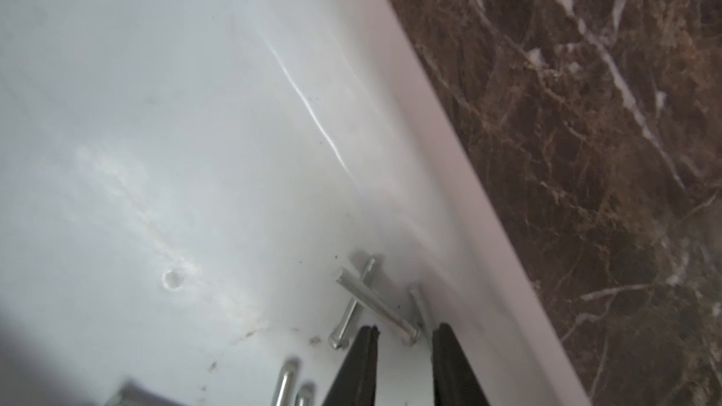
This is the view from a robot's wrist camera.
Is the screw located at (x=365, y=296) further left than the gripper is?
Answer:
yep
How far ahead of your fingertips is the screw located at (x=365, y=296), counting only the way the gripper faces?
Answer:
roughly 0.018 metres
